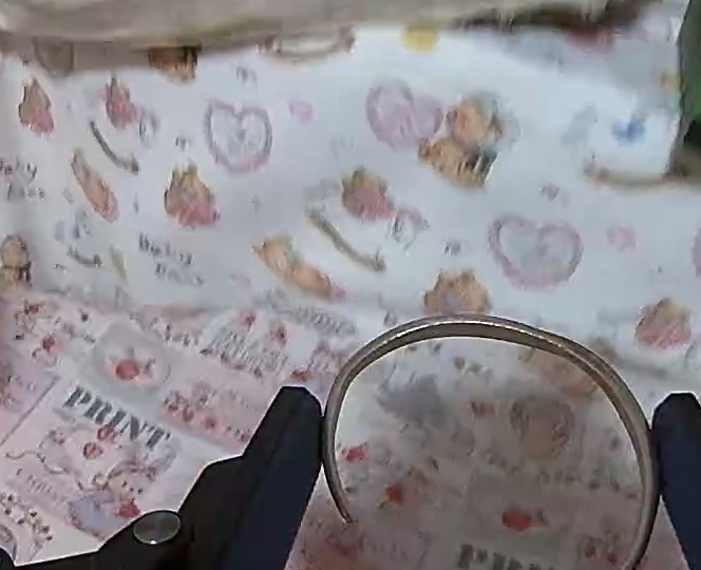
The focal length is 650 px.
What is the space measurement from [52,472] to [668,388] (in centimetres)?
26.3

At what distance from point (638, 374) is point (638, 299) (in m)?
0.042

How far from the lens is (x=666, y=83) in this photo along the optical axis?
218 millimetres

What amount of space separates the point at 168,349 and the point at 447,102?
165 millimetres

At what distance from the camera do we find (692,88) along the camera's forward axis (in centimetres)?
18.6

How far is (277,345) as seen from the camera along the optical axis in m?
0.298

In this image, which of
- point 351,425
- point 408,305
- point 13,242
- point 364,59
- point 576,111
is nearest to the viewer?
point 576,111

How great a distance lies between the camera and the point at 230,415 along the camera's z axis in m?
0.265

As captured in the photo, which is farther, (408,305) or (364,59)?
(408,305)

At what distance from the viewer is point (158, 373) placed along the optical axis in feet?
0.914

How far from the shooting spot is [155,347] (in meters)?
0.290

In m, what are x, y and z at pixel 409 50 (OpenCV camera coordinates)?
(0.020, -0.086, 0.226)

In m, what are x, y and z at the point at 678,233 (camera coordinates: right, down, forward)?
(0.119, -0.018, 0.215)

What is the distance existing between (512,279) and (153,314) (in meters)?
0.169

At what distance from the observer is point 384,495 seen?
0.771 feet

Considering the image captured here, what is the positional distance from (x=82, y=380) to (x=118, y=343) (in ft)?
0.082

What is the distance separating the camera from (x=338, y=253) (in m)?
0.287

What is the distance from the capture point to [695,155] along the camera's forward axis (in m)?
0.198

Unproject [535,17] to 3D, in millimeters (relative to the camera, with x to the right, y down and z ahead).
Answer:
(71, -106, 234)

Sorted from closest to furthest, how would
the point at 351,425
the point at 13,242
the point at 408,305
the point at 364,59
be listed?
the point at 364,59
the point at 351,425
the point at 408,305
the point at 13,242

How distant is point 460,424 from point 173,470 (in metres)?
0.120

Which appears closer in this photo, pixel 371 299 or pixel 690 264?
pixel 690 264
